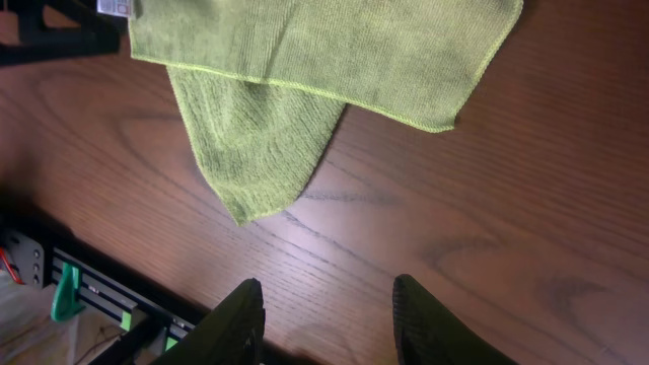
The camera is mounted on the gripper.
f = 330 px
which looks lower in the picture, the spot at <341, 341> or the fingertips The spot at <341, 341>.
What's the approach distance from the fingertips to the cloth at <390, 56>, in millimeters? 178 millimeters.
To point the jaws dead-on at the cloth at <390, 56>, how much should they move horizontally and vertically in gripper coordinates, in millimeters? Right: 48 millimeters, up: 55 millimeters.
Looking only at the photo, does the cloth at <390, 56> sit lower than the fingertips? No.
